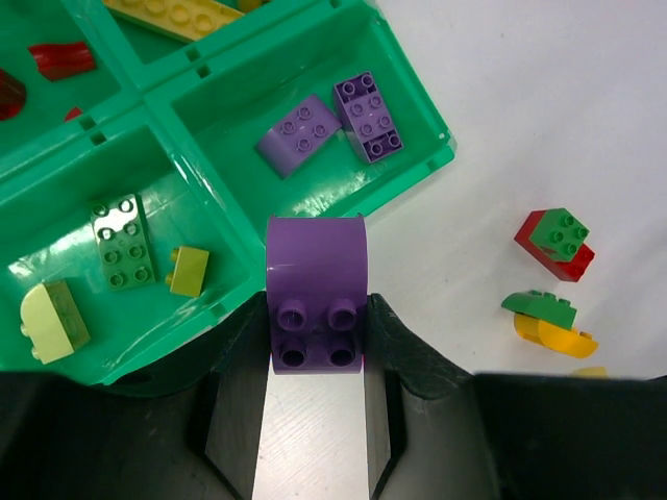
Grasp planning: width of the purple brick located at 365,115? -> 3.5 centimeters.
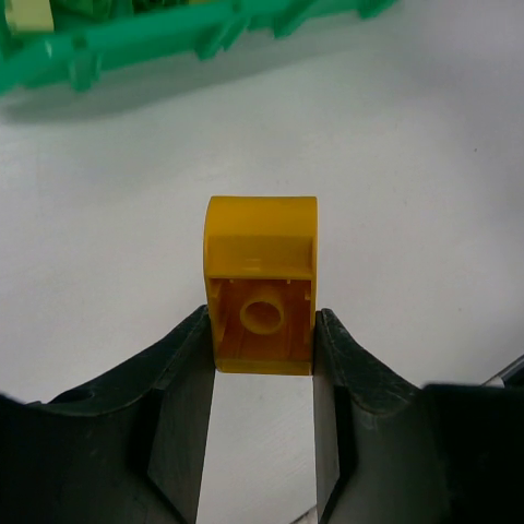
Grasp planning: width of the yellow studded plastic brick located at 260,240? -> 3.1 centimeters.
